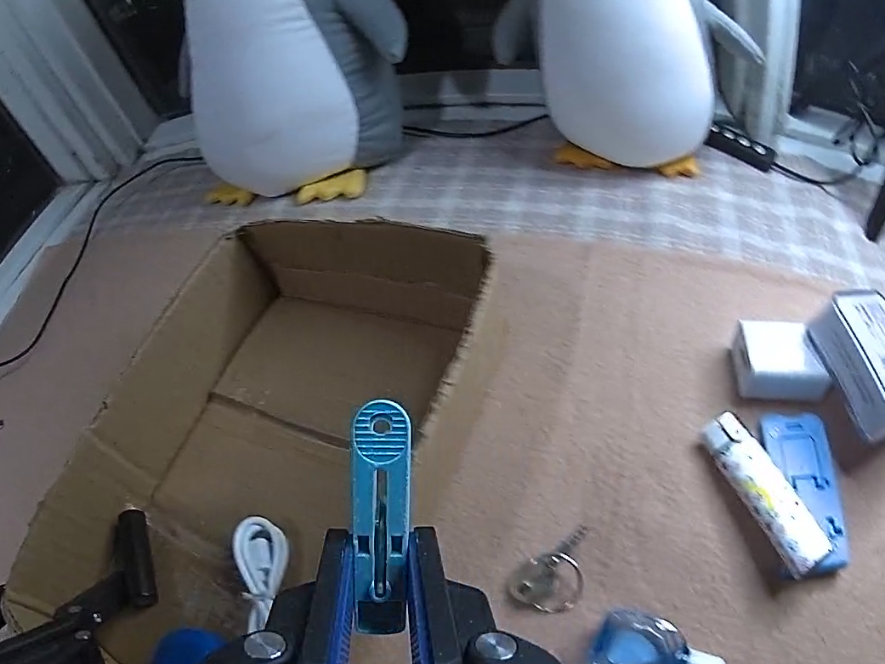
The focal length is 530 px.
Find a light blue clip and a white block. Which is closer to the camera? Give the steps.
Light blue clip: at (383, 434), depth: about 11.3 cm
White block: at (775, 365), depth: about 19.2 cm
Comparison: 11.3 < 19.2
Answer: light blue clip
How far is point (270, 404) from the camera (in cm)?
28.6
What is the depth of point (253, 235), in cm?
29.7
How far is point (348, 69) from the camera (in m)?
0.32
